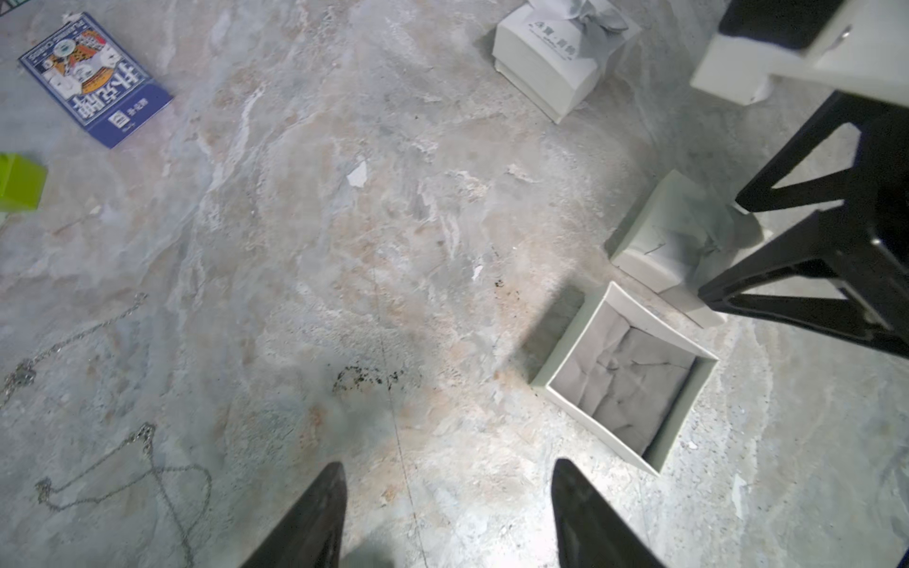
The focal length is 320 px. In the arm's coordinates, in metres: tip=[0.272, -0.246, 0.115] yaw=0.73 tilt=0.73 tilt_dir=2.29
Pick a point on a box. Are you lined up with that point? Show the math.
Box: at (613, 297)
Where the gripper would land if lowered straight down: (447, 424)
Gap right in the image ~ 0.105 m
Gap up in the image ~ 0.071 m
Image right, in the arm's axes = (cos(yaw), sin(yaw)) = (cos(0.73), sin(0.73)) = (0.745, 0.667)
Image up, in the arm's axes = (-sin(yaw), cos(yaw)) = (-0.667, 0.745)
Move = gap right * image right + gap up * image up = 0.105 * (0.745, 0.667) + 0.071 * (-0.667, 0.745) = (0.031, 0.123) m
Goal = tip + move = (0.272, -0.246) + (0.031, 0.123) = (0.303, -0.123) m
Length of the move = sqrt(0.031**2 + 0.123**2) = 0.127 m
Lined up (within 0.02 m)? 0.127 >= 0.02, so no
